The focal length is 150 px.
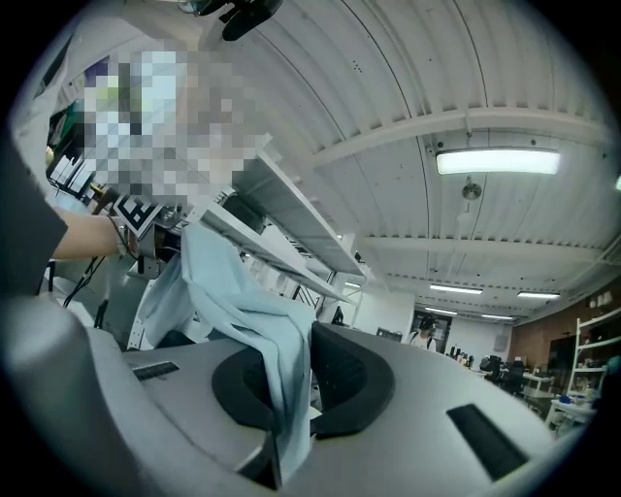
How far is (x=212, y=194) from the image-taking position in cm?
59.5

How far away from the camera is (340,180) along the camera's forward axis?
77.70 inches

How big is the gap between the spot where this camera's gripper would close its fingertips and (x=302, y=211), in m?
1.078

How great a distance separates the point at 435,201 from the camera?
4.983 ft

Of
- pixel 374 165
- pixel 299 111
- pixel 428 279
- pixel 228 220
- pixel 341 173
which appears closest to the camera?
pixel 228 220

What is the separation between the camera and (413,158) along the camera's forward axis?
4.036ft

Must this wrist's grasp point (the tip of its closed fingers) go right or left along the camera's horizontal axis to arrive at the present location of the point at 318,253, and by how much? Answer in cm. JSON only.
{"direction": "right", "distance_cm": 12.0}

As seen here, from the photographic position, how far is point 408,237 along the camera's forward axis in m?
2.378

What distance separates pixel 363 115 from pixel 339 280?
7.177ft

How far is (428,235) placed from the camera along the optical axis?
209.4 centimetres

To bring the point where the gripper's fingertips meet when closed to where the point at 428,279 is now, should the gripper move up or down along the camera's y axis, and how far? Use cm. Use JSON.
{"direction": "down", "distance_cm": 80.2}

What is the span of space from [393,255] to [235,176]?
338.4cm

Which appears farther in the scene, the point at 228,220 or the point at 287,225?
the point at 287,225

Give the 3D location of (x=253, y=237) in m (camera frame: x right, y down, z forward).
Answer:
(-0.315, -0.058, 0.786)

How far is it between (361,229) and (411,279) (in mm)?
2482

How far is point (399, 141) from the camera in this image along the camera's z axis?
1.156 meters

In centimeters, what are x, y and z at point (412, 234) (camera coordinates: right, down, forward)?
(180.5, -23.5, 226.5)

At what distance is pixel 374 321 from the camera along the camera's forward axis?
15.403 feet

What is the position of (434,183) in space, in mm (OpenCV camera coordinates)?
(1454, -749, 1334)

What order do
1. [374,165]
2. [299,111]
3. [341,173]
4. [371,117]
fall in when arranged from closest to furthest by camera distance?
[371,117] → [299,111] → [374,165] → [341,173]

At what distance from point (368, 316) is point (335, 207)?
4.502 meters

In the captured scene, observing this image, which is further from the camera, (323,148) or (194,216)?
(323,148)

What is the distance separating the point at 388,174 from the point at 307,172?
1.029 m

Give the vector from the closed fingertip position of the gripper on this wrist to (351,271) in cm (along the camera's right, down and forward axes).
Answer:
(58.5, 27.5, 187.5)

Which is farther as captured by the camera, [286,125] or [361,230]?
[361,230]

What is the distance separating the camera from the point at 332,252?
167.6 cm

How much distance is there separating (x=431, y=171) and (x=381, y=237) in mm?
1632
